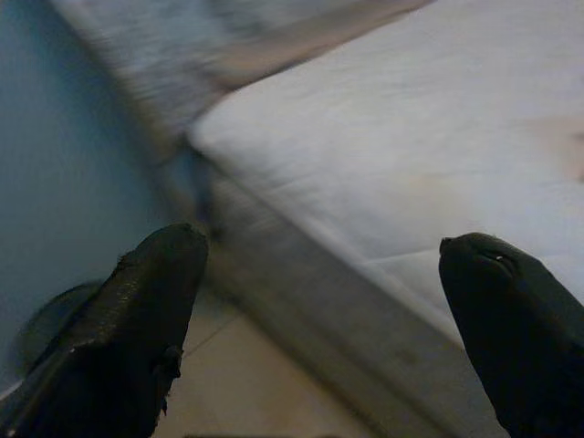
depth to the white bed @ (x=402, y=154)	18.2 in.
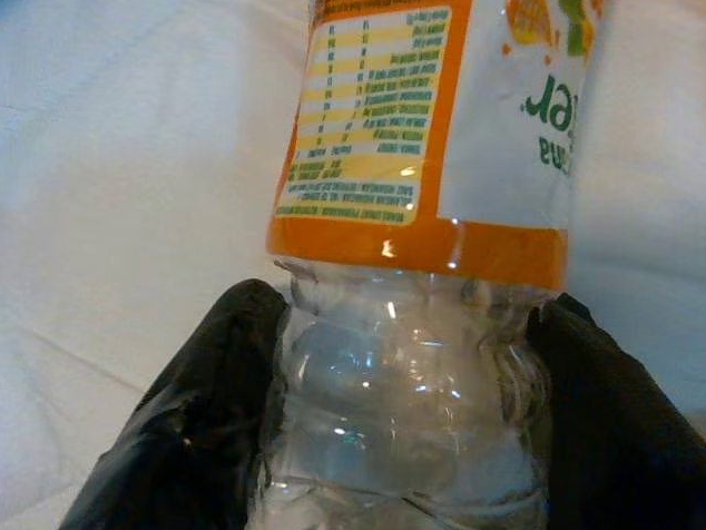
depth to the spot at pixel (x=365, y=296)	3.0 in.
